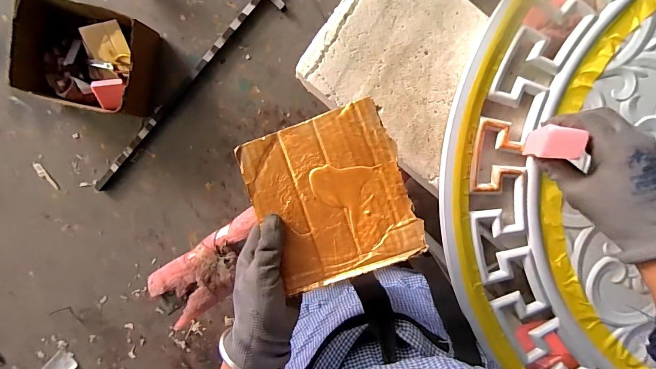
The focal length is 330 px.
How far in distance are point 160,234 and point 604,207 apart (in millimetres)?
1466

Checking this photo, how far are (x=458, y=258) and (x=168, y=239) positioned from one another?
4.310 ft

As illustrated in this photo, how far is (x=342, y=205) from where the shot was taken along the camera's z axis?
1.092 ft

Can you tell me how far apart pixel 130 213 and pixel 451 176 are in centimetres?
137.1

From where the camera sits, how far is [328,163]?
33.6 cm

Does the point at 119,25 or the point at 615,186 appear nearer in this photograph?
the point at 615,186

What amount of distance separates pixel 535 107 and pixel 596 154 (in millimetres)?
129

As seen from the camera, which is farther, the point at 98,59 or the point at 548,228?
the point at 98,59

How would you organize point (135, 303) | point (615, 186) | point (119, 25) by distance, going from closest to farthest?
point (615, 186)
point (119, 25)
point (135, 303)

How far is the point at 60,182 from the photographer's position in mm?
1456

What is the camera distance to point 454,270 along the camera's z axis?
1.381 feet

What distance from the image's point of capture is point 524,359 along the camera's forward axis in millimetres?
433

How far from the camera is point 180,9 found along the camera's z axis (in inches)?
53.20

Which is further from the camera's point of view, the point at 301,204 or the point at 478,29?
the point at 478,29

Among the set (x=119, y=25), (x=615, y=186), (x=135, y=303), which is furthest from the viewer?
(x=135, y=303)

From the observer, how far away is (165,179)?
1.36 m

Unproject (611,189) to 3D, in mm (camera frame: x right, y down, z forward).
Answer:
(247, 4, 291)

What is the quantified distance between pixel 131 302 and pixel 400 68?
1.48m

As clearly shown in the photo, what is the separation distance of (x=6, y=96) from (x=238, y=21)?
109.9 centimetres

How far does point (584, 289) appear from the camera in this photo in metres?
0.42

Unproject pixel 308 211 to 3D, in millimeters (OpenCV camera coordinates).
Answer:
(-20, 28, 339)

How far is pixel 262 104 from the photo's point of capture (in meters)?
1.33

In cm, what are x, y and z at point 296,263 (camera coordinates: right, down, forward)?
(-3.1, 8.0, 33.8)
